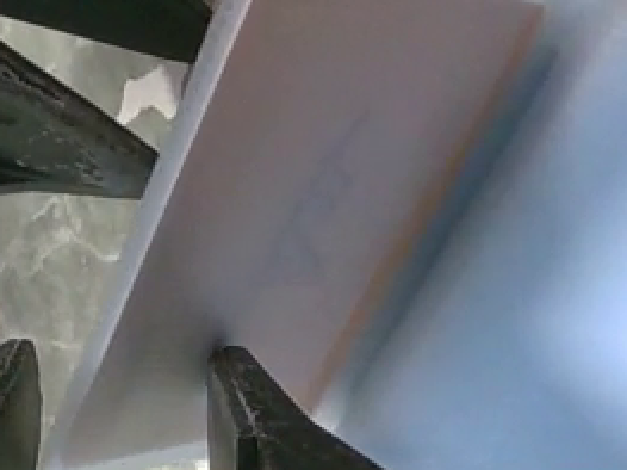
farther one between the surface at <444, 273> and the surface at <301, 468>	the surface at <444, 273>
the surface at <375, 134> distance from viewpoint	139 mm
camera-to-surface at <179, 175> distance	122 mm
farther of the surface at <144, 246> and the surface at <518, 452>	the surface at <518, 452>
depth reading for the surface at <282, 211>	138 mm
